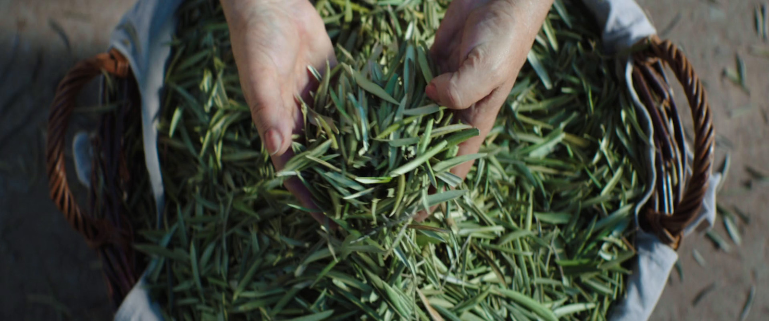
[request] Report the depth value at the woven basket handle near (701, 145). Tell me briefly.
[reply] About 672 millimeters from the camera.
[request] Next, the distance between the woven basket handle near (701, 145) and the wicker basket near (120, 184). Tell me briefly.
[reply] ~568 millimeters
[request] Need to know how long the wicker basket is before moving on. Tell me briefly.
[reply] Estimated 655 millimeters.
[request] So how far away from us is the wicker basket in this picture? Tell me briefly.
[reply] 738 millimeters or so.
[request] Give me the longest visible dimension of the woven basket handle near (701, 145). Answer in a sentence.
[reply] My estimate is 186 millimeters.
